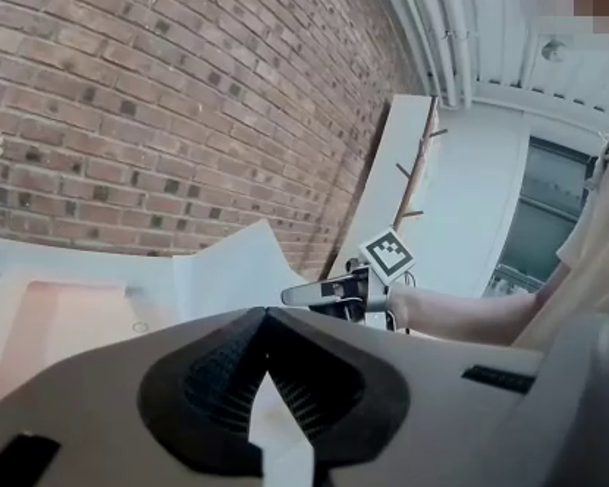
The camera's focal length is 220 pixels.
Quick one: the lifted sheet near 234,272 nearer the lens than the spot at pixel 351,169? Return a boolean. True
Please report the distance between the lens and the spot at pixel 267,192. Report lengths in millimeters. About 880 mm
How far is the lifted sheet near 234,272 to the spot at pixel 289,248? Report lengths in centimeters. About 84.0 cm
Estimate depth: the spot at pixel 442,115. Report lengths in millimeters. About 2070 mm
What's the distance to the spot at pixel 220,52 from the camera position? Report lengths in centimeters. About 47.1 cm
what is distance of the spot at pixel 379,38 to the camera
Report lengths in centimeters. About 101.2 cm
